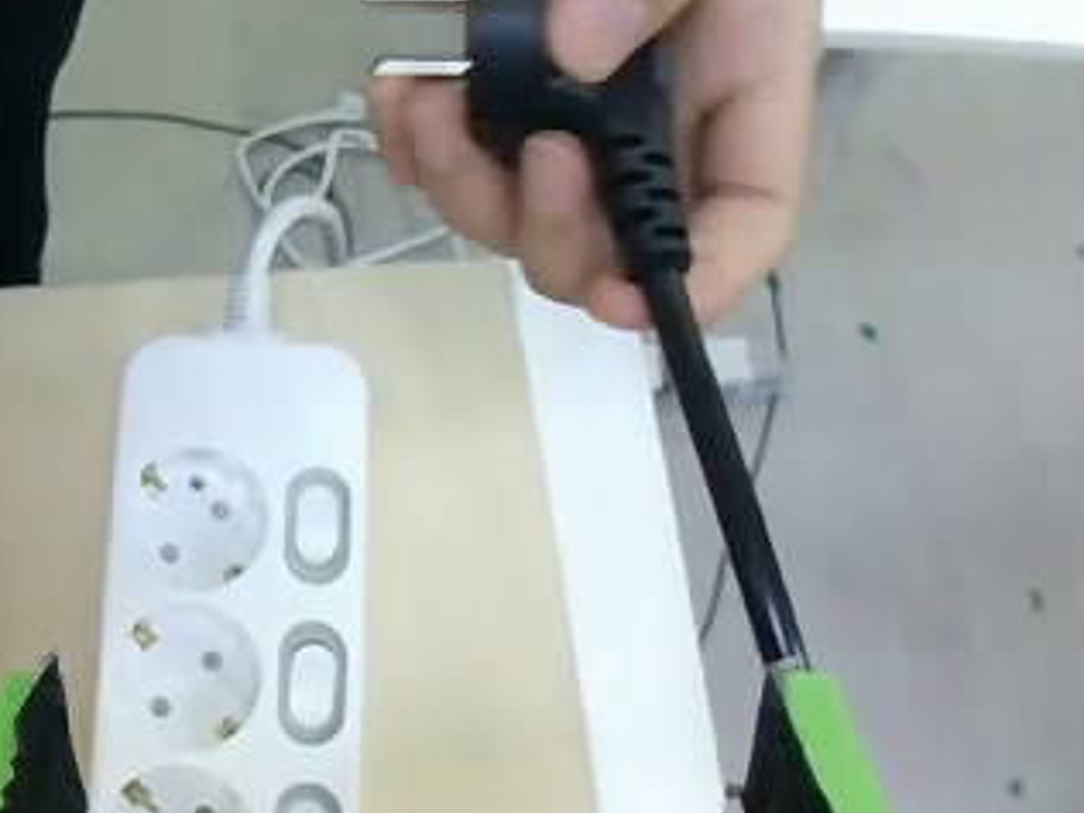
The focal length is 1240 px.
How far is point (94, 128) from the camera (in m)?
1.443
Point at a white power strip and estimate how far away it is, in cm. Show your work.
Pixel: (234, 612)
Edges: (104, 662), (362, 670)
Size in pixels = √((362 - 104)² + (670 - 662)²) = 258 px
Actual size ≈ 6.6 cm
Depth = focal length · actual size / size in pixels = 1240 · 6.6 / 258 = 31.7 cm
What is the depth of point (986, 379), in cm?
149.0
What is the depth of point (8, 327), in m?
0.379
